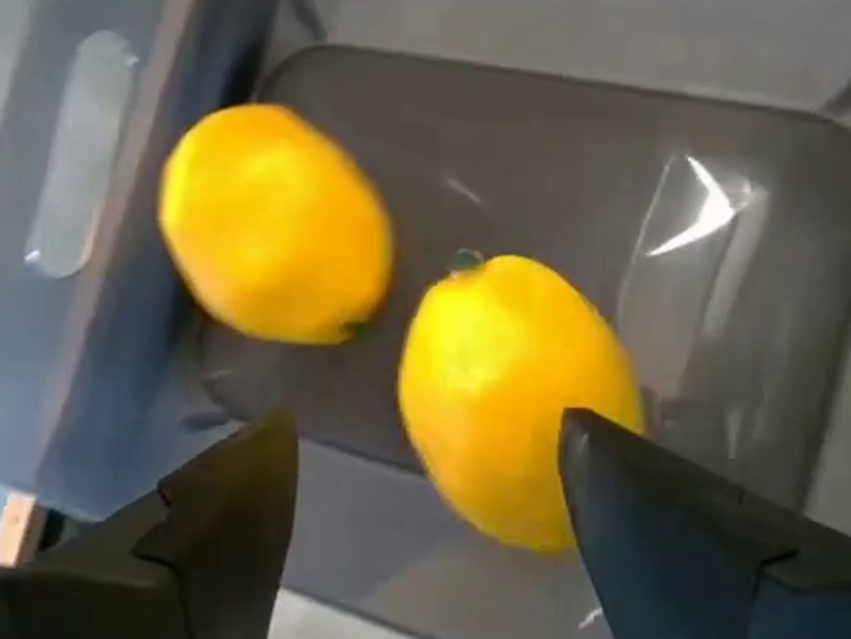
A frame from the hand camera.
Teleop here, how wide is the lemon at pixel 277,230 so I can set the jaws (inches)? approx. 2.4 inches
If I'm looking through this camera, how far away is the lemon at pixel 277,230 (inches)? approx. 5.7 inches
